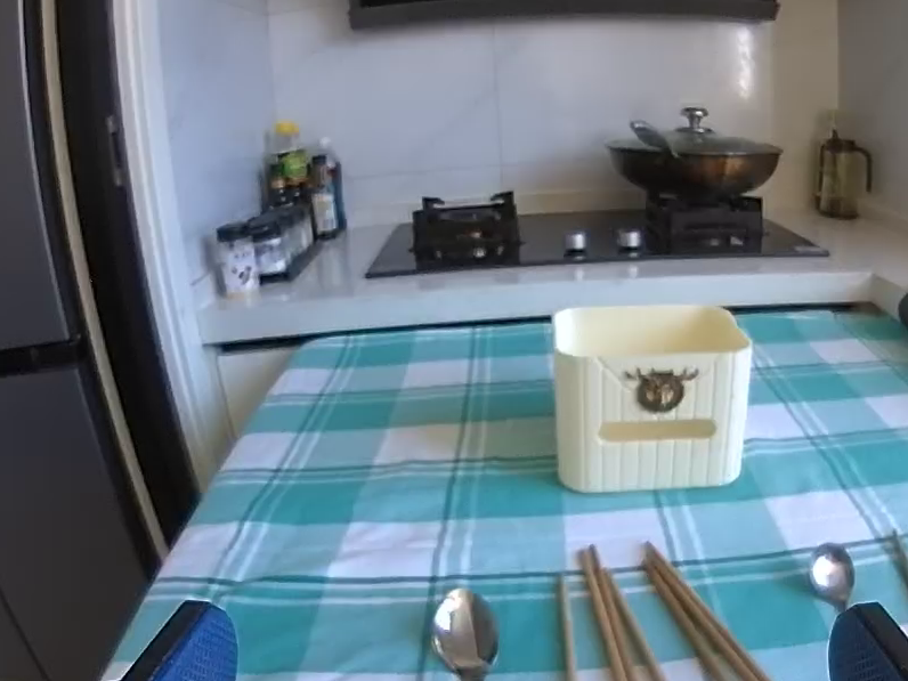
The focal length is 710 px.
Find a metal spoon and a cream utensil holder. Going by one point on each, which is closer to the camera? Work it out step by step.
Metal spoon: pixel (463, 639), depth ≈ 42.7 cm
Cream utensil holder: pixel (653, 387), depth ≈ 55.5 cm
Comparison: 42.7 < 55.5
Closer to the camera: metal spoon
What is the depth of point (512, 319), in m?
0.998
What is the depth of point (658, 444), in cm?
58.0
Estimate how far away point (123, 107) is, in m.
0.759
